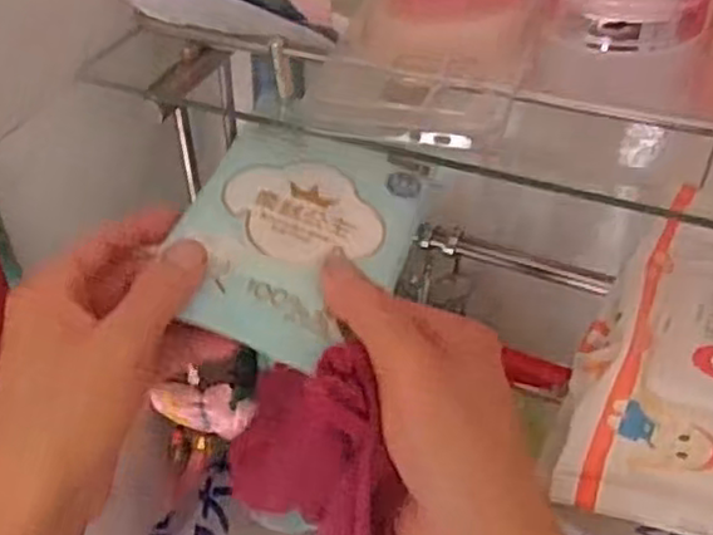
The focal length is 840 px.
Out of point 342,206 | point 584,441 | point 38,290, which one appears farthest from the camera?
point 342,206

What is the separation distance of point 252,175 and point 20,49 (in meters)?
0.131

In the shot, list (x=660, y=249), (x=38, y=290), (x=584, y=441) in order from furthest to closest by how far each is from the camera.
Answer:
(x=660, y=249) → (x=584, y=441) → (x=38, y=290)

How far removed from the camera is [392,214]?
15.74 inches

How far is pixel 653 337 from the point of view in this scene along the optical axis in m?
0.393

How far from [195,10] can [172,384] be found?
0.259 metres

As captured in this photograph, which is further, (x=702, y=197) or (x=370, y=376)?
(x=702, y=197)

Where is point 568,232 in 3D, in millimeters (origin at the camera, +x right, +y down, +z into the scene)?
(123, -20, 525)

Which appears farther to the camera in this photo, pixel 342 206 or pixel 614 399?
pixel 342 206

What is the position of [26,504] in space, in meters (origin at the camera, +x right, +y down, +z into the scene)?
(-0.118, 0.085, 0.284)

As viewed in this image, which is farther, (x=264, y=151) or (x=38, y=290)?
(x=264, y=151)

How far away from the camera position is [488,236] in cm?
54.3

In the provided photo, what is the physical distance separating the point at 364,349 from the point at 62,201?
204 millimetres

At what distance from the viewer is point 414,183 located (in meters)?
0.416

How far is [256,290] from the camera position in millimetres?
354

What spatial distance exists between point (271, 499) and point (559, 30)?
23.4 cm

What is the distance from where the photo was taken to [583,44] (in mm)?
374

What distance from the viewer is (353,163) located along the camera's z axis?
0.418m

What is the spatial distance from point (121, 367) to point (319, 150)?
0.535 ft

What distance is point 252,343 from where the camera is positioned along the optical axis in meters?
0.335

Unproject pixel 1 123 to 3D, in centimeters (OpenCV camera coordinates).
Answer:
(-17.3, -7.1, 39.0)

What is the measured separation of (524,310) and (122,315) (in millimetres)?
294

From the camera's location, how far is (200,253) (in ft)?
1.141
